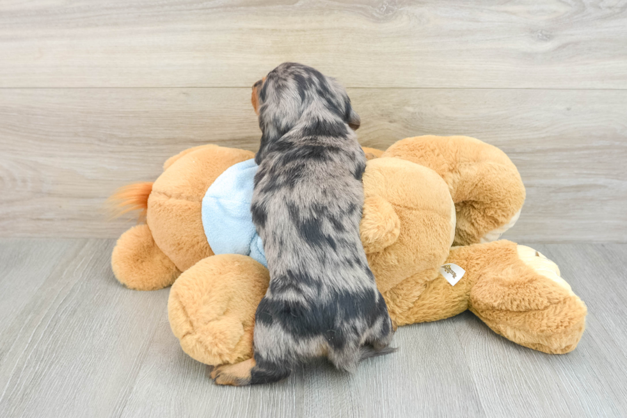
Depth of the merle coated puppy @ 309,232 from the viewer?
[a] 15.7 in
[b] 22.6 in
b
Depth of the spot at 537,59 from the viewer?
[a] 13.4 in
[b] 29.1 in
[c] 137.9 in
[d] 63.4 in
b
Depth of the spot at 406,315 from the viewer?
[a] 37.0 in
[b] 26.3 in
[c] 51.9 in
b
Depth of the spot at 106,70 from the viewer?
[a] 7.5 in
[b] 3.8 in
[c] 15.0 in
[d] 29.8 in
d
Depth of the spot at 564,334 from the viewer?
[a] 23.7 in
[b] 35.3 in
a
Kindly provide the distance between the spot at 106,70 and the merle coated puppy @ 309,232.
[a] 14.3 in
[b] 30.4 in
a
